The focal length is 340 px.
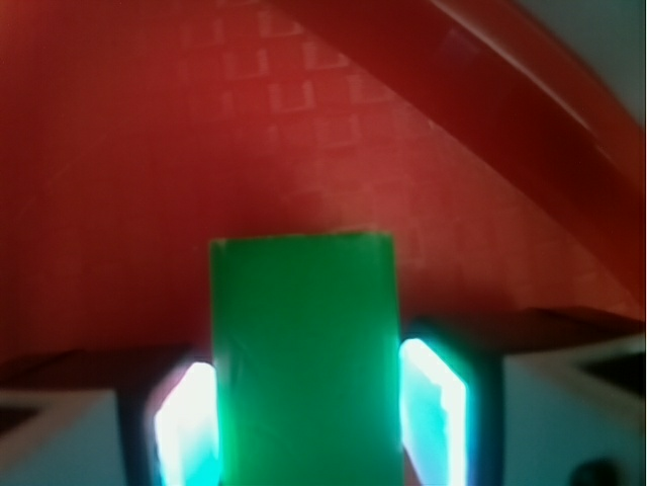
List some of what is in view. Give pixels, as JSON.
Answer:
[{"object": "green block", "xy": [303, 354]}]

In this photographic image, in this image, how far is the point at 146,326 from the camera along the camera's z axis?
0.296 feet
